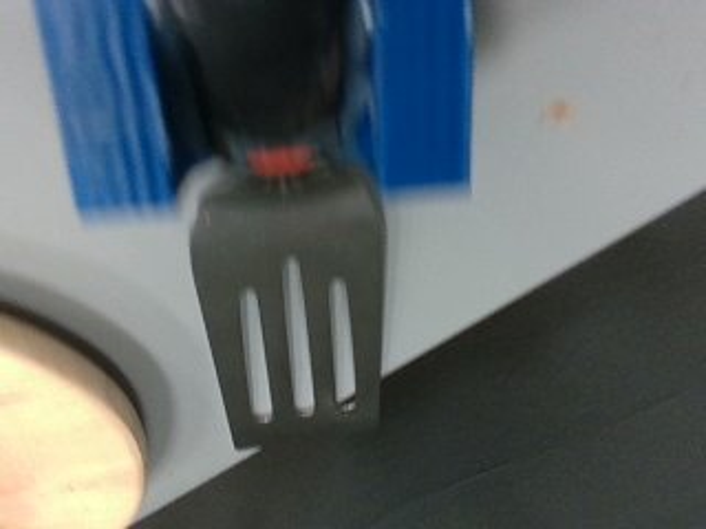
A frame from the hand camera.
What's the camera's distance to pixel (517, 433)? I'd say 32.8 cm.
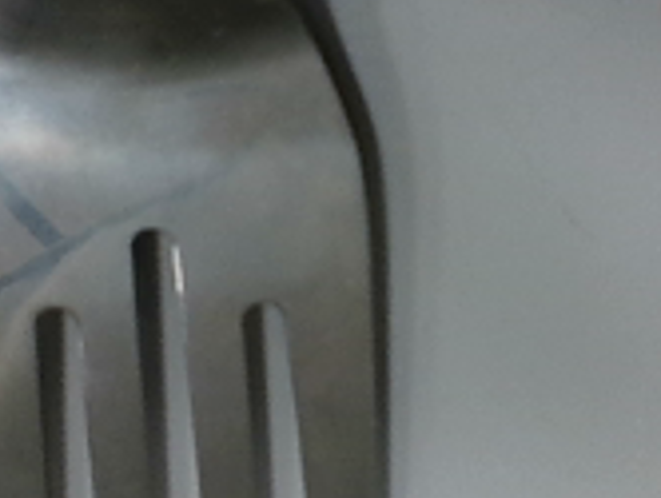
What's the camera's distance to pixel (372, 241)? I'd say 12.1 cm.
